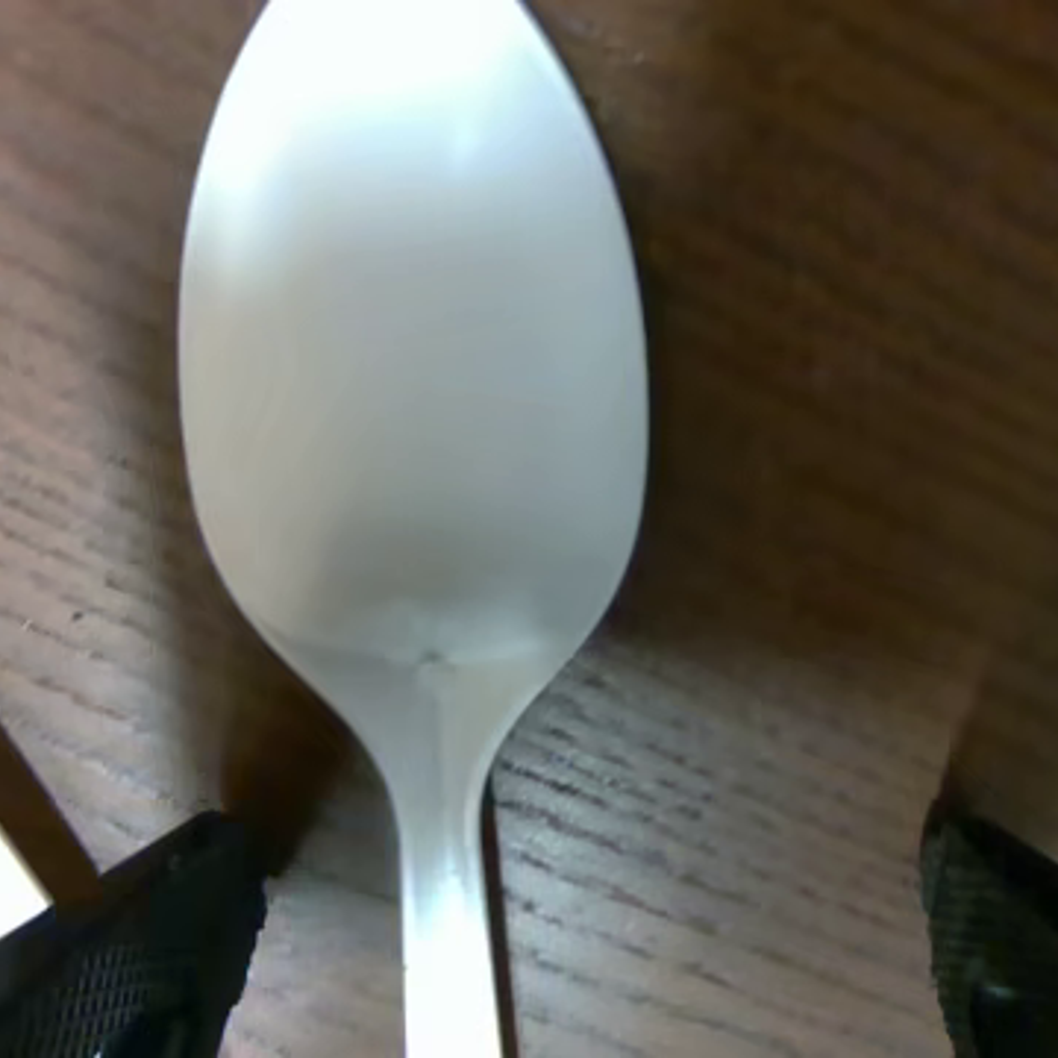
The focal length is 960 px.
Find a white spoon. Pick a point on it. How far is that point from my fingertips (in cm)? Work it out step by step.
Where the fingertips would meet: pixel (570, 868), depth ≈ 9.5 cm
White spoon: pixel (412, 327), depth ≈ 7.4 cm
Ahead = object depth - fingertip depth = 7.4 - 9.5 = -2.1 cm
Right of the fingertips ≈ -1.2 cm
Down from the fingertips ≈ -4.9 cm
Distance = √(ahead² + right² + down²) = √((-2.1)² + (-1.2)² + (-4.9)²) = 5.5 cm
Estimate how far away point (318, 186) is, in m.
0.071
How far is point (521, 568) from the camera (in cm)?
8.2
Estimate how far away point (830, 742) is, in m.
0.090
